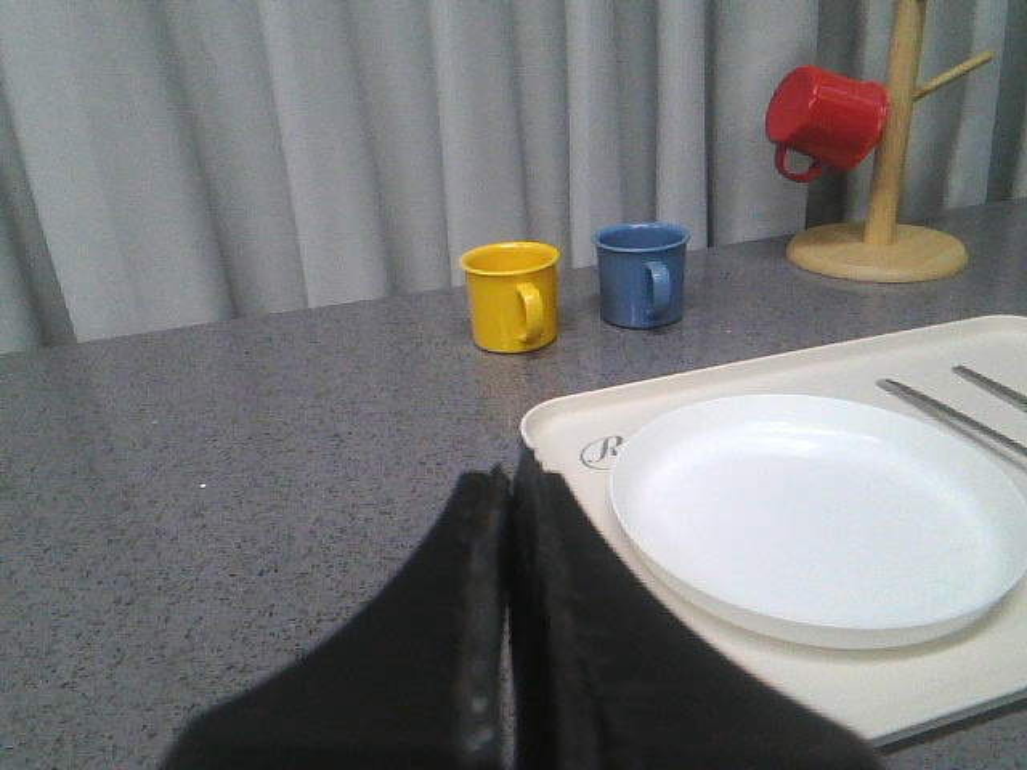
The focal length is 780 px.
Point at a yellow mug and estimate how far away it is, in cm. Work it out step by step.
Position in the image: (511, 276)
Opposite edges: (469, 296), (556, 296)
Size in pixels = 556 - 469 = 87 px
Physical size ≈ 6.7 cm
Distance = focal length × physical size / size in pixels = 780 × 6.7 / 87 = 60.1 cm
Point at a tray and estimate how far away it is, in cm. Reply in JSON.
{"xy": [896, 693], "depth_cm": 29.3}
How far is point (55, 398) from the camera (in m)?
0.60
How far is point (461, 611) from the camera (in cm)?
7.7
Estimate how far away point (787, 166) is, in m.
0.78
